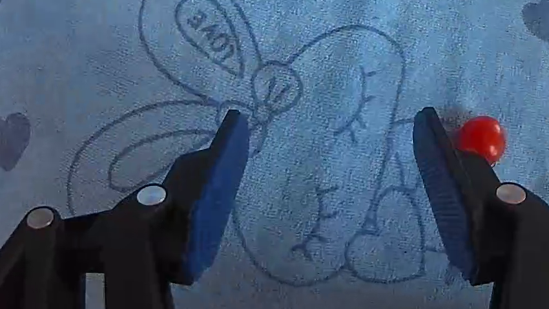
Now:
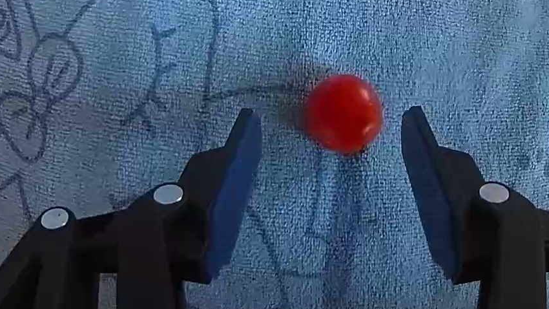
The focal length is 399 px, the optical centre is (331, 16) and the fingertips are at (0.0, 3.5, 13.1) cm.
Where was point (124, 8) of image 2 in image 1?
[340, 52]
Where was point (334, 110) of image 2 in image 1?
[478, 139]
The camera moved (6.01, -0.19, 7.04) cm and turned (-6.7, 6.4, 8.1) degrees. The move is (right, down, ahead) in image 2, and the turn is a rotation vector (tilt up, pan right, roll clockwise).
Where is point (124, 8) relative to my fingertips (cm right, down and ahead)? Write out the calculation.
Match in image 1: (340, 52)
Lens distortion: too large to triangulate
Depth by eye: about 13.6 cm
Right of the camera: about -7.8 cm
Down from the camera: about -0.3 cm
Offset = (right, down, depth) - fingertips = (-7.8, -0.3, 13.6) - (0.0, 3.5, 13.1) = (-7.8, -3.8, 0.5) cm
Between the fingers? no
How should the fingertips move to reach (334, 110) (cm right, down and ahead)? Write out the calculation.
Match in image 1: (478, 139)
Lens distortion: too large to triangulate
Depth by eye: about 13.0 cm
Right of the camera = (x - centre x) * depth / focal length = (334 - 331) * 13.0 / 399 = 0.1 cm
Down from the camera = (y - centre y) * depth / focal length = (110 - 16) * 13.0 / 399 = 3.1 cm
Offset = (right, down, depth) - fingertips = (0.1, 3.1, 13.0) - (0.0, 3.5, 13.1) = (0.1, -0.4, -0.1) cm
Between the fingers? yes
